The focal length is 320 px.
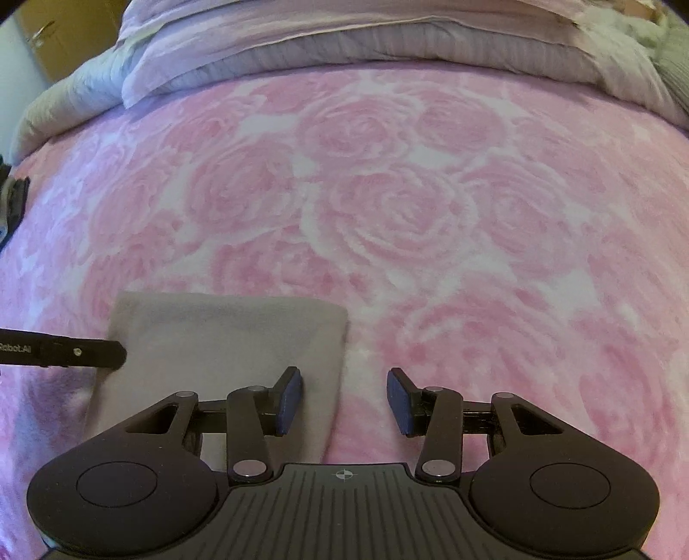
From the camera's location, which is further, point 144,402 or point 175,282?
point 175,282

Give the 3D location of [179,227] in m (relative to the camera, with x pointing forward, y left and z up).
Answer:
(0.255, 0.149, 0.062)

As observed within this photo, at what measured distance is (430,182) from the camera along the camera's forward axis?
0.819 feet

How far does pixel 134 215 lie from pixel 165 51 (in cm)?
31.6

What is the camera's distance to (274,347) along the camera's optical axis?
162 mm

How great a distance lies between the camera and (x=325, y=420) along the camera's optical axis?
157 mm

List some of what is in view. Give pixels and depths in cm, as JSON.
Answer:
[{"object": "folded grey garment", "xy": [224, 340], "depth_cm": 16.6}, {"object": "pink rose-patterned blanket", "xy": [409, 224], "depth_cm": 23.0}]

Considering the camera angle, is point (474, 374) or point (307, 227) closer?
point (474, 374)

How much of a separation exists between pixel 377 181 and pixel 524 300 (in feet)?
0.497

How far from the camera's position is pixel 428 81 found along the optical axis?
340mm

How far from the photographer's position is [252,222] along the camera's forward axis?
0.247 meters

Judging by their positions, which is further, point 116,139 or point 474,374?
point 116,139

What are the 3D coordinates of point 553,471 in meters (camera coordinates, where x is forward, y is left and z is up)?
(0.048, -0.043, -0.036)

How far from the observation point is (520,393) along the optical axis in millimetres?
159

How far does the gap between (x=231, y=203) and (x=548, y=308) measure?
0.874 feet

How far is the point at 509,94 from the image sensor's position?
31.9cm

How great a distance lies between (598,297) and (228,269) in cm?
27.9

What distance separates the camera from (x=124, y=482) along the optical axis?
1.69 inches
